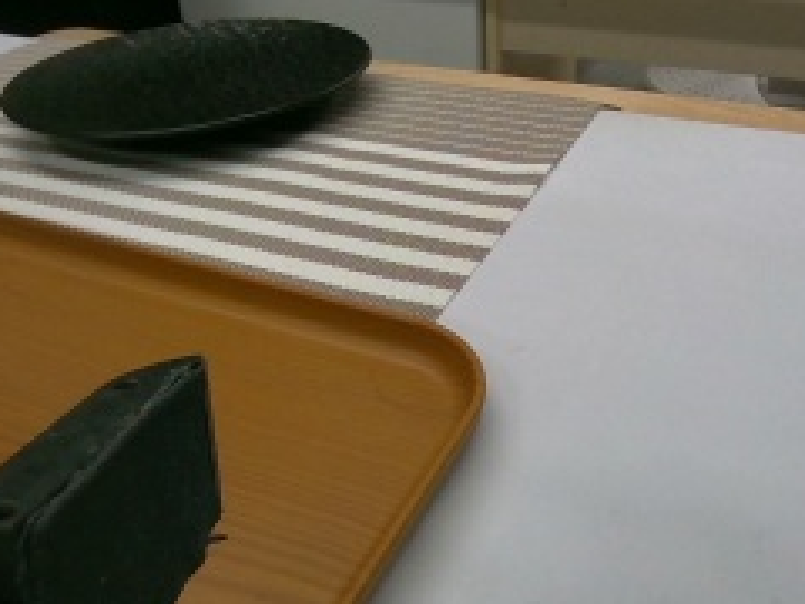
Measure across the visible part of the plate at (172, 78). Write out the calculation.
True size: about 20.4 cm
Opposite edges: (1, 102), (370, 56)
Size in pixels = sqrt((370 - 1)^2 + (102 - 56)^2) = 372 px
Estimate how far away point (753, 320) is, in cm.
25.2
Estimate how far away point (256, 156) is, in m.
0.375
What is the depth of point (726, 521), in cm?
18.5
